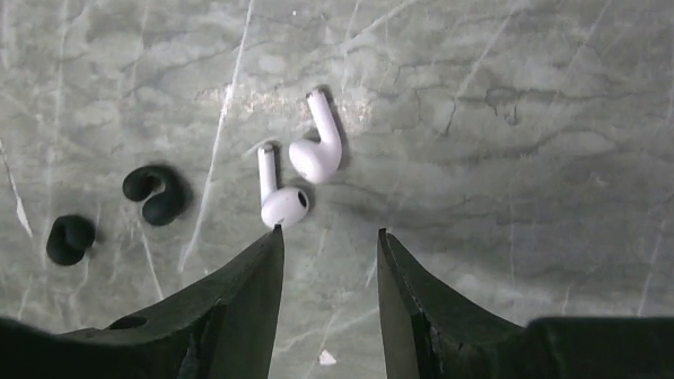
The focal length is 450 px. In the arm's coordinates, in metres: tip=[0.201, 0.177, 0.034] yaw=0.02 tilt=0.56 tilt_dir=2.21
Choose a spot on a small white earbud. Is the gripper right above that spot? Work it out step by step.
Small white earbud: pixel (315, 160)
Spot straight below the gripper: (351, 213)
Gap right in the picture ~ -0.011 m
Gap up in the picture ~ 0.023 m
Picture right, in the arm's axes = (cos(yaw), sin(yaw)) = (cos(0.02), sin(0.02)) = (1.000, 0.020)
Picture up, in the arm's axes = (-sin(yaw), cos(yaw)) = (-0.020, 1.000)
Move = gap right * picture right + gap up * picture up = -0.011 * (1.000, 0.020) + 0.023 * (-0.020, 1.000) = (-0.011, 0.023) m
Goal = tip + move = (0.201, 0.177) + (-0.011, 0.023) = (0.190, 0.200) m
Distance to move = sqrt((-0.011)**2 + 0.023**2) = 0.025 m
Lined up (within 0.02 m)? 0.025 >= 0.02, so no
